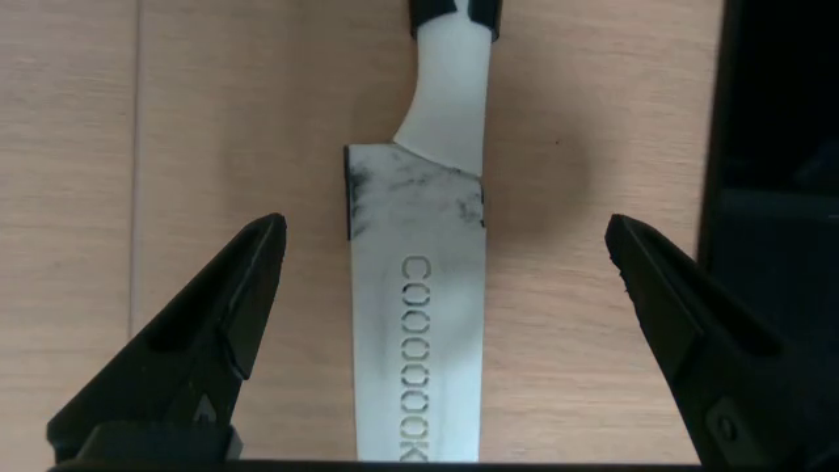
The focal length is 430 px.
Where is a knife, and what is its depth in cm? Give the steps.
Position in the image: (414, 192)
Opposite edges: (348, 225), (485, 233)
Apparent size = sqrt((485 - 348)^2 + (233 - 225)^2) = 137 px
Physical size: about 5.1 cm
Depth = focal length * physical size / apparent size = 430 * 5.1 / 137 = 16.0 cm
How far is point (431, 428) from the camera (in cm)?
16.3
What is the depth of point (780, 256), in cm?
17.9
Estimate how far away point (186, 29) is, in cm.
16.3
